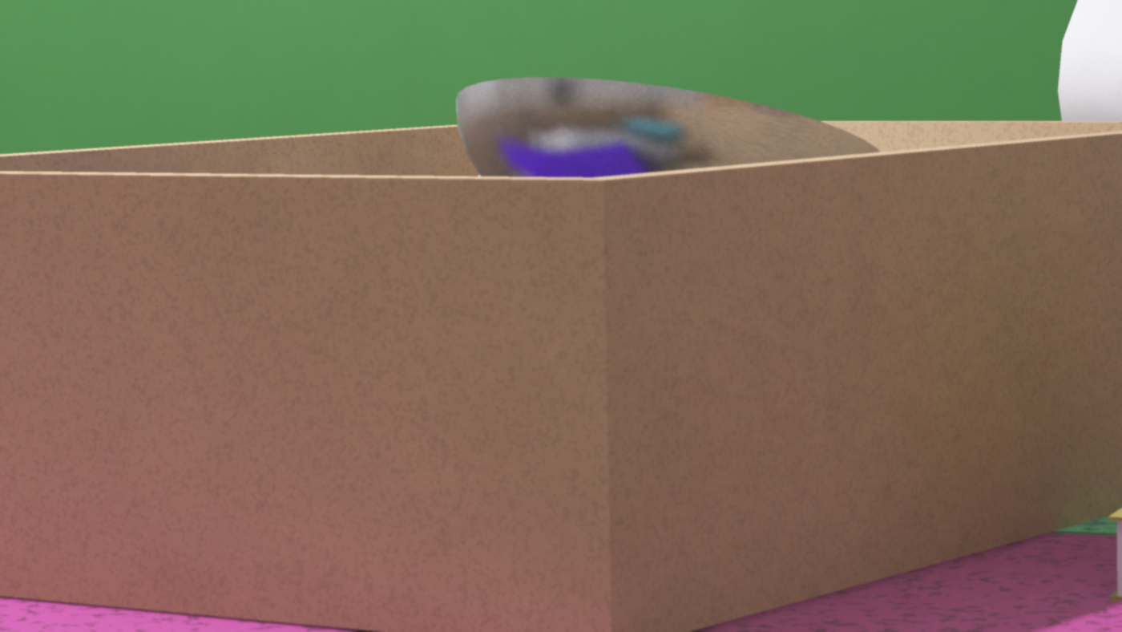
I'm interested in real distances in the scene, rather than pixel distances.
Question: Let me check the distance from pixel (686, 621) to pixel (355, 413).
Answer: 103 mm

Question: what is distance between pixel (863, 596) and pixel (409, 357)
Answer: 153 mm

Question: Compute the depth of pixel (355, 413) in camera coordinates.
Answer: 1018 mm

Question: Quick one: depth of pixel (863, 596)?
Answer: 1067 mm

